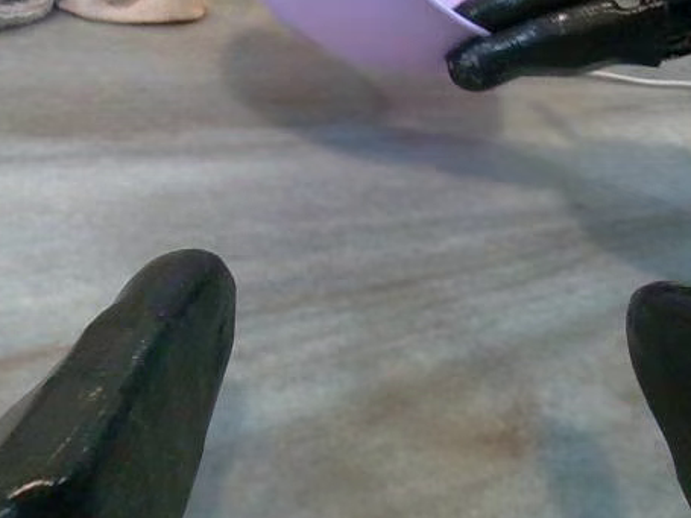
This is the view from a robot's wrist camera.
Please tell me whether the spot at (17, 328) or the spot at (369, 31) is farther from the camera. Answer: spot at (369, 31)
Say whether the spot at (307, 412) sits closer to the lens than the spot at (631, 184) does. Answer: Yes
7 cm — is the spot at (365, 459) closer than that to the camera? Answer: No
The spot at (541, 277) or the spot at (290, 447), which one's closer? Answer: spot at (290, 447)
